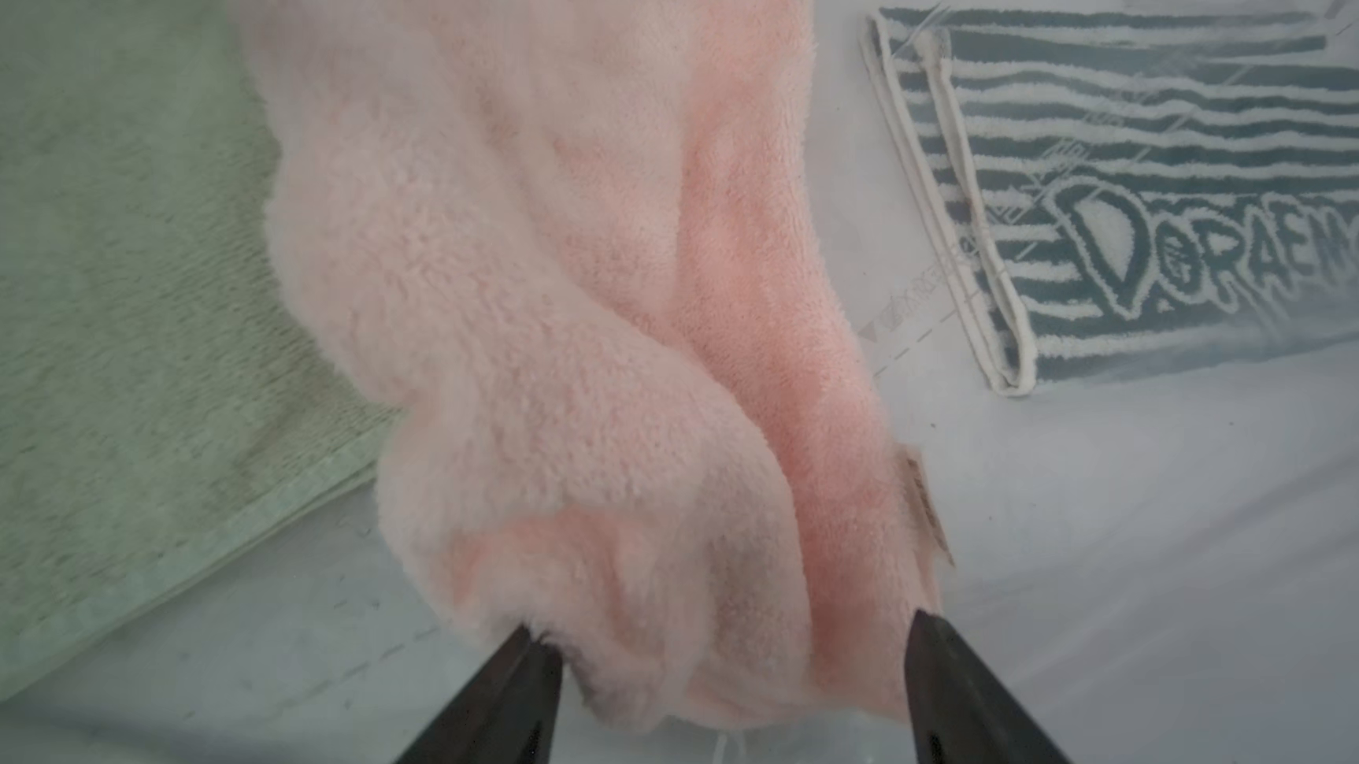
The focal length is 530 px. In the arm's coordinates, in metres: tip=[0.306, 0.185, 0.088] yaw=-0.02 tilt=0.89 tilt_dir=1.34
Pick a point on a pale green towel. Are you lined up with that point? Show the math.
Pale green towel: at (123, 241)
Spot straight below the gripper: (719, 637)
Offset right in the picture ≈ -0.155 m
Offset up in the picture ≈ 0.084 m
Picture right, in the arm's axes = (cos(yaw), sin(yaw)) = (cos(-0.02), sin(-0.02)) = (1.000, -0.020)
Picture up, in the arm's axes = (-sin(yaw), cos(yaw)) = (0.020, 1.000)
Move = offset right * picture right + offset up * picture up = -0.155 * (1.000, -0.020) + 0.084 * (0.020, 1.000) = (-0.153, 0.087) m
New position = tip + move = (0.306, 0.185) + (-0.153, 0.087) = (0.153, 0.272) m
Length of the move = sqrt((-0.153)^2 + 0.087^2) = 0.176 m
Lined up (within 0.02 m)? 0.176 >= 0.02, so no
